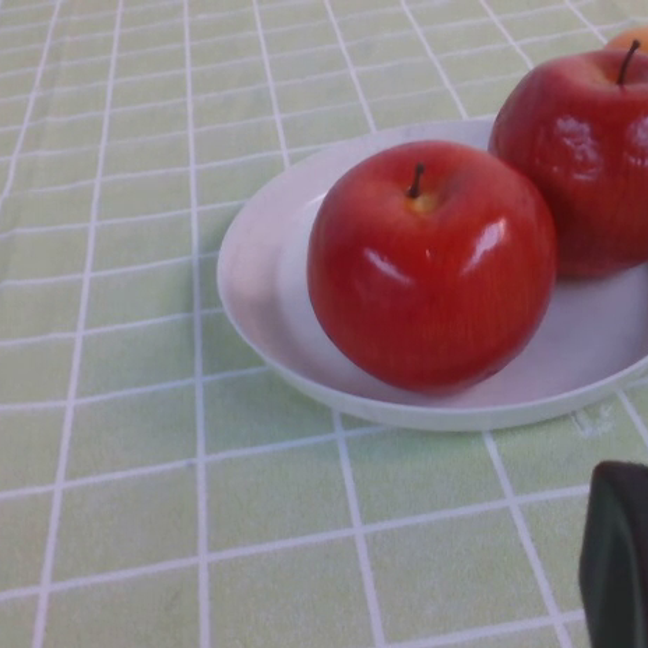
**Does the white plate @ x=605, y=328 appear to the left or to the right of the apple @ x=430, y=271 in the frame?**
Right

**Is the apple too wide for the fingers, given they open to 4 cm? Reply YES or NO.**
YES

